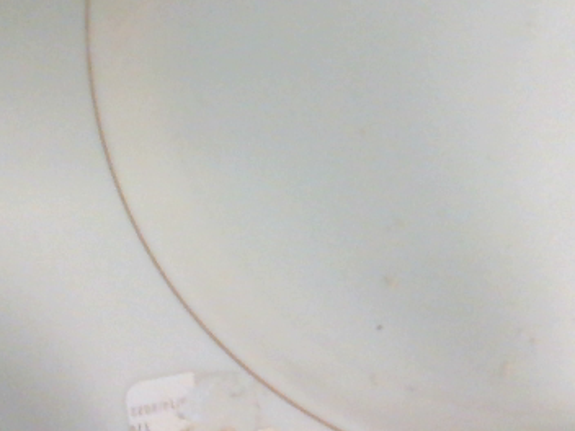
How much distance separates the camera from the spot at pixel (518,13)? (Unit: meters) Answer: 0.188
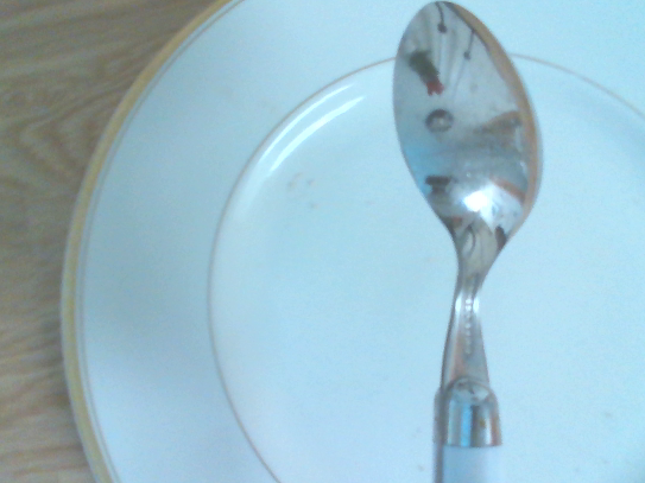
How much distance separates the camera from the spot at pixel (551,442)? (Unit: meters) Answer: 0.225
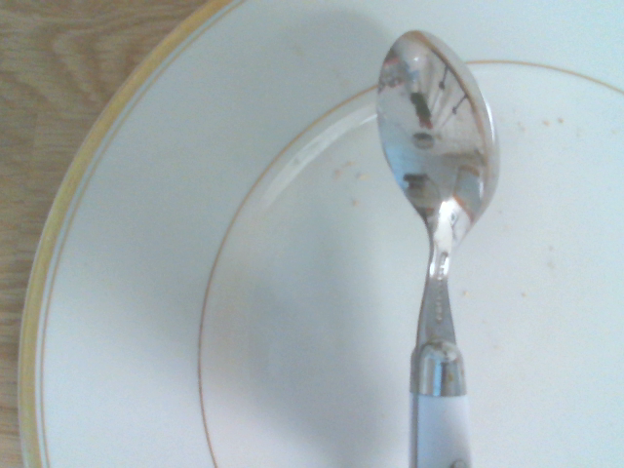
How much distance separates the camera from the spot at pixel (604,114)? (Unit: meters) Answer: 0.177
